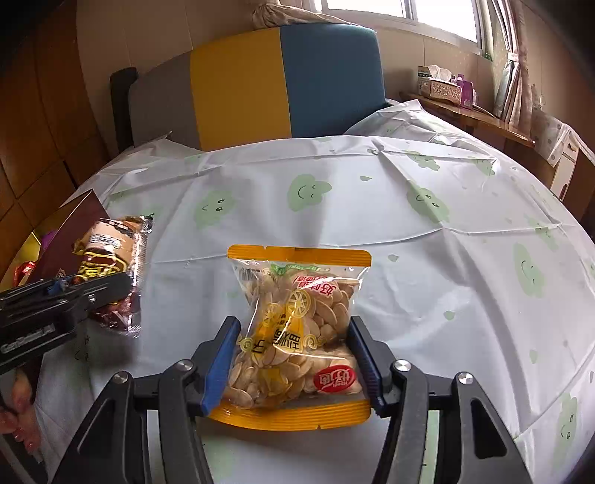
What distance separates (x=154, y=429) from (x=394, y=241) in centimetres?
21.3

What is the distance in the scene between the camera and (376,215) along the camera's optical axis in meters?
0.193

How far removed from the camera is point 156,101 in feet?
2.281

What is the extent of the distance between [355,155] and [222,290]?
0.251 meters

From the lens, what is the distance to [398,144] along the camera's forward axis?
1.002 feet

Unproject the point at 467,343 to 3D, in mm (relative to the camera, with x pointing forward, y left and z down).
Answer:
(103, -108, 51)

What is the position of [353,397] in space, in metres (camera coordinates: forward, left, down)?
(0.082, -0.026, 0.058)

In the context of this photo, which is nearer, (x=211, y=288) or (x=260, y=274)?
(x=260, y=274)

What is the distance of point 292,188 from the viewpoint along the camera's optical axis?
9.38 inches

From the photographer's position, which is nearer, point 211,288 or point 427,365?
point 427,365

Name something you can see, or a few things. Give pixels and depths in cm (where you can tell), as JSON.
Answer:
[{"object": "tissue box", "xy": [443, 86]}, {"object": "pale tablecloth", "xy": [409, 261], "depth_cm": 15.4}]

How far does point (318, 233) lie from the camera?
0.606 feet

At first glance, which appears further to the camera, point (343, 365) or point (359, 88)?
point (359, 88)

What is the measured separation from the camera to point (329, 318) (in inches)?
4.18

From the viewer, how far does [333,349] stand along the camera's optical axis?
0.318 ft

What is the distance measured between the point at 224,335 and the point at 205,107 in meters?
0.954

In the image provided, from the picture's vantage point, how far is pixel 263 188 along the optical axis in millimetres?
245

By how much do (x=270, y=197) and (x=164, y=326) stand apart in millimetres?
160
